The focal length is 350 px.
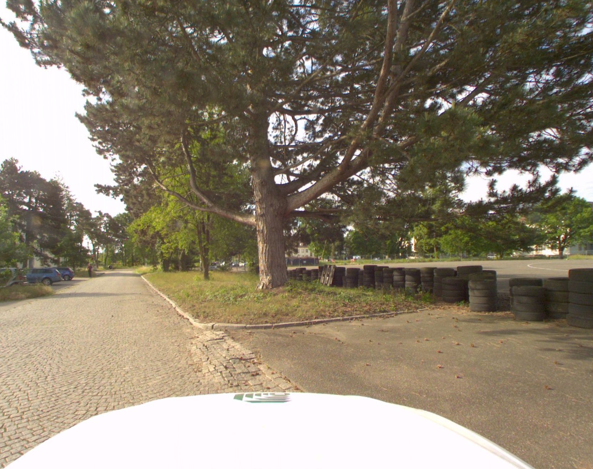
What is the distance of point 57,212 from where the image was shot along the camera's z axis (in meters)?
53.1

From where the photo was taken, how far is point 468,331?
6964 mm

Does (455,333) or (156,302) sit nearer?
(455,333)

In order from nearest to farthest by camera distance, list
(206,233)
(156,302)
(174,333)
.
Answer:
(174,333) → (156,302) → (206,233)

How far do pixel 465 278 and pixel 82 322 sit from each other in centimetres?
1137

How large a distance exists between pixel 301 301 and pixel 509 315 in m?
4.93

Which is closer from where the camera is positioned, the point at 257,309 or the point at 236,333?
the point at 236,333

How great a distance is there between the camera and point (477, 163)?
20.7ft

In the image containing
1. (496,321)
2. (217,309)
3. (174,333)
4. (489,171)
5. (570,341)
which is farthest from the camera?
(489,171)

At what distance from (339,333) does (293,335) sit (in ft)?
3.37

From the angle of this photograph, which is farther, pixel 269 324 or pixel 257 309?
pixel 257 309

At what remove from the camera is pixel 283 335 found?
6255 millimetres

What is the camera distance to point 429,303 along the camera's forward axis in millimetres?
11002

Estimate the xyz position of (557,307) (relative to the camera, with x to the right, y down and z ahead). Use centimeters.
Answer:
(561, 162, 818)

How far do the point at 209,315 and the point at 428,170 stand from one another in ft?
19.0

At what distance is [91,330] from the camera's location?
7505 mm

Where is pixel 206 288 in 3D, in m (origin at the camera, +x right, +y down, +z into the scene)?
(-4.18, 2.43, 15.36)

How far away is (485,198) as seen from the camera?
12.4 meters

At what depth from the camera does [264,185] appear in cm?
1187

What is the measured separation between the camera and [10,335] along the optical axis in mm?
6835

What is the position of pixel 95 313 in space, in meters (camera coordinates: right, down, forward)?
(-6.40, 2.45, 10.10)

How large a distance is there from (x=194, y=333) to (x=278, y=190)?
254 inches

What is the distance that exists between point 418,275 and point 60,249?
49238 mm
